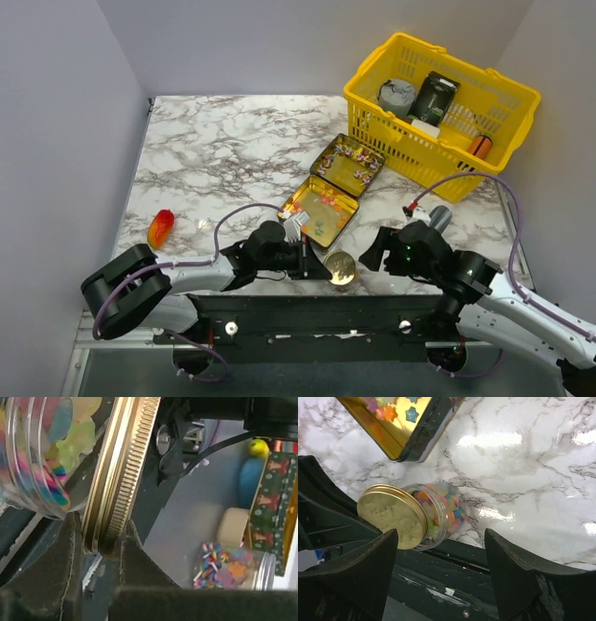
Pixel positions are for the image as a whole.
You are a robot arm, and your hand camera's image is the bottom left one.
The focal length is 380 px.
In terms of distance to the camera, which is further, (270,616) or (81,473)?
(81,473)

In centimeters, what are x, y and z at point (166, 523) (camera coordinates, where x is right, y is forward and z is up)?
(2.0, 42.7, -1.5)

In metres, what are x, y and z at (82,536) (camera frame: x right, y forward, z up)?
(-0.022, 0.124, -0.009)

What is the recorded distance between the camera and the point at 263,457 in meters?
0.723

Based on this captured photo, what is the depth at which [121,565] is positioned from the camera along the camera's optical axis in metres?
0.096

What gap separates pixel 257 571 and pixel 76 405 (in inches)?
16.98

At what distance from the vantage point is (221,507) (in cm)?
63.7

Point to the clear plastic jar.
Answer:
[16,427]

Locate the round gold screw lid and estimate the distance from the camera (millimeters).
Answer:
[126, 436], 118 millimeters

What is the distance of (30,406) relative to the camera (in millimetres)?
138

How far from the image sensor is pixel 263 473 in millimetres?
679

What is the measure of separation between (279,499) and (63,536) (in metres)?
0.567

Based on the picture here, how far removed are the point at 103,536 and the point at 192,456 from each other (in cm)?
32.6

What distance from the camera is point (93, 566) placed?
29.5 cm

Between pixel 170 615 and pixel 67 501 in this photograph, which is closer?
pixel 170 615

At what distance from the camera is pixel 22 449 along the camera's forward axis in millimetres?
142

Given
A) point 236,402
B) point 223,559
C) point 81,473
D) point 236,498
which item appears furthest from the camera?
point 236,498

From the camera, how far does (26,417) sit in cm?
13.9

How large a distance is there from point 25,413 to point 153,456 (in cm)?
22.7
